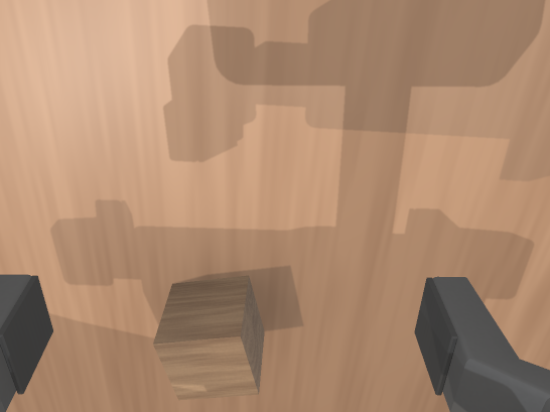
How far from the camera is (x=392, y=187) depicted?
0.554 ft

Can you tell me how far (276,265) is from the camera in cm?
18.9

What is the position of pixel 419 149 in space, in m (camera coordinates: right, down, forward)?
(0.045, -0.017, 0.161)

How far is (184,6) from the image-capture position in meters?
0.141

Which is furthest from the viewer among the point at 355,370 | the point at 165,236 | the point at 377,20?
the point at 355,370

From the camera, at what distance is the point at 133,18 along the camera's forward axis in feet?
0.471

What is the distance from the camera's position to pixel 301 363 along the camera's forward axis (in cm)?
21.8

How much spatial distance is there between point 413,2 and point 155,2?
0.226 feet

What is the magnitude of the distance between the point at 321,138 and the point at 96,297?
11.1cm

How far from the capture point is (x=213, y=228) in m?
0.182

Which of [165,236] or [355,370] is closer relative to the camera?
[165,236]

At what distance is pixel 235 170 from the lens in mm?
168

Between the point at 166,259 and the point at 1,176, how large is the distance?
0.063m

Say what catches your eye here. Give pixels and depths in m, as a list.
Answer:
- cube (212, 338): 0.169 m

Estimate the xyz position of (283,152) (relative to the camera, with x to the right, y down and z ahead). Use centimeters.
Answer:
(0.3, -1.7, 16.4)

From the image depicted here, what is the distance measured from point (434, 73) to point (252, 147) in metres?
0.058

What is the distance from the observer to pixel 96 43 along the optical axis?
0.148 metres

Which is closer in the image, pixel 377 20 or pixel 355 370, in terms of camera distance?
pixel 377 20
